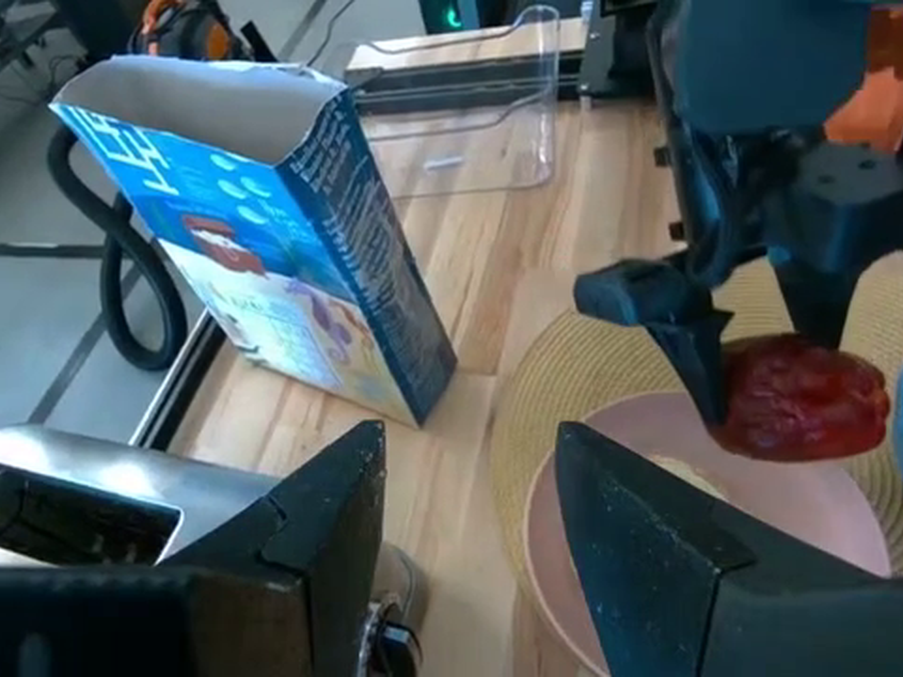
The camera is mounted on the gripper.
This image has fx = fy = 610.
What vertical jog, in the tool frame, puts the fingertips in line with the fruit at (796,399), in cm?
Down by 8.0cm.
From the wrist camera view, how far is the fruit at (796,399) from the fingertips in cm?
About 27.6cm.
